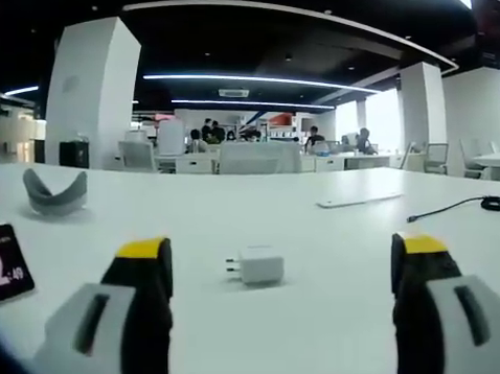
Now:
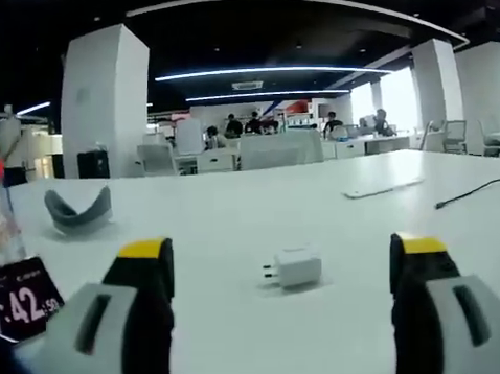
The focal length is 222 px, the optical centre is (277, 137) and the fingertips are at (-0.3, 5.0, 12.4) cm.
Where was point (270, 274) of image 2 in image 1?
[232, 268]
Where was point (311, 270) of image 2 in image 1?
[273, 267]
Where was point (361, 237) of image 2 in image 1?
[330, 244]
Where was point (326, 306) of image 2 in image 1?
[288, 304]
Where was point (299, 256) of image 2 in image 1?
[263, 253]
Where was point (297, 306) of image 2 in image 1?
[258, 302]
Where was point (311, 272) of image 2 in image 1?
[273, 270]
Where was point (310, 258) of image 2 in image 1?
[273, 256]
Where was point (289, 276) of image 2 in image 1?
[251, 272]
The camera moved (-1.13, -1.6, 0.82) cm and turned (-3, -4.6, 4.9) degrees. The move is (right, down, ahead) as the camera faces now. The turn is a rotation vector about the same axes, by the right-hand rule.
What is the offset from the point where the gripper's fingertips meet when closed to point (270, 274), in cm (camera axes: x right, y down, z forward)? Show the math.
Match in image 1: (232, 268)
Lens distortion: large, but it mostly cancels out here
With the camera's turn undone = (232, 268) rotated by (3, 4.6, -4.9) degrees = (262, 254)
Disparity in y = 254 - 274 = -20 px
Pixels from centre = 254 - 137 = 117 px
Depth = (focal length * move down - pixels from centre * move ahead) / disparity = (222 * (-1.6) - 117 * 0.82) / (-20) = (-355.2 - 95.94) / (-20) = -451.14 / (-20) = 22.6 cm
Right of the camera ~ -0.8 cm
Down from the camera ~ 16.3 cm
From the fingertips = (right, down, depth) - fingertips = (-0.8, 16.3, 22.6) - (-0.3, 5.0, 12.4) = (-0.5, 11.3, 10.2) cm
Between the fingers? no
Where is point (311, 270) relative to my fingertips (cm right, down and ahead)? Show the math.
Match in image 1: (273, 267)
Lens distortion: too large to triangulate
Depth by eye ~ 20.8 cm
Right of the camera ~ 3.7 cm
Down from the camera ~ 14.5 cm
From the fingertips = (right, down, depth) - fingertips = (3.7, 14.5, 20.8) - (-0.3, 5.0, 12.4) = (4.0, 9.5, 8.4) cm
Between the fingers? no
